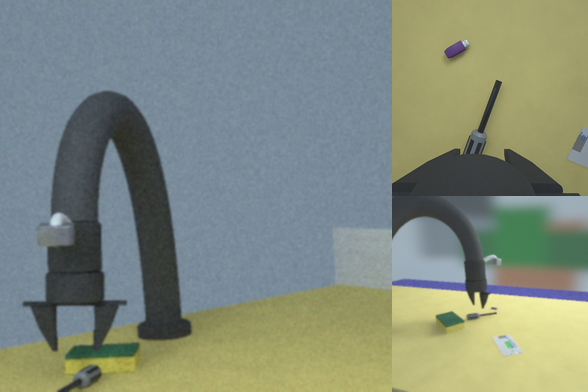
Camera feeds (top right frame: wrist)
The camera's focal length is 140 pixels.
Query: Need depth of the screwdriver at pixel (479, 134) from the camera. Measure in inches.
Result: 6.9 inches
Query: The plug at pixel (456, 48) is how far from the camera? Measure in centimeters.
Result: 17.5 centimeters
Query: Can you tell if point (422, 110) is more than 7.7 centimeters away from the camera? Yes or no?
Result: Yes
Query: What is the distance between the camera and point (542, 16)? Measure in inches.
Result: 7.1 inches
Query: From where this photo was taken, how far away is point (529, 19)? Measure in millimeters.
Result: 180 millimeters
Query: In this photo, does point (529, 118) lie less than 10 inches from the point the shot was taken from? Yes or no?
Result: Yes
